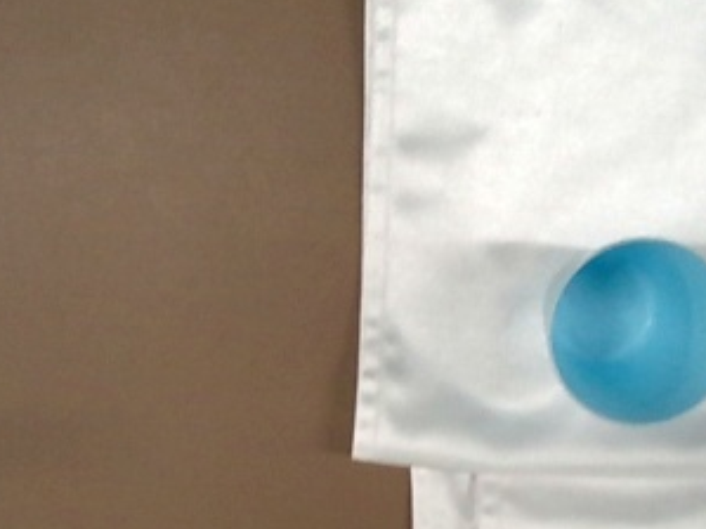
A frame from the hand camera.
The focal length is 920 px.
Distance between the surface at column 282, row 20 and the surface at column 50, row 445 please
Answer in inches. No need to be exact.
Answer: My estimate is 9 in.
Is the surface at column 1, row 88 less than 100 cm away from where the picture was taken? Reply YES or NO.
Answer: YES.
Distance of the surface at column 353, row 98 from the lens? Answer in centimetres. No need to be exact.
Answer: Estimated at 44 cm.
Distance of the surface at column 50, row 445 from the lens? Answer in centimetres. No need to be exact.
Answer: Somewhere near 46 cm.
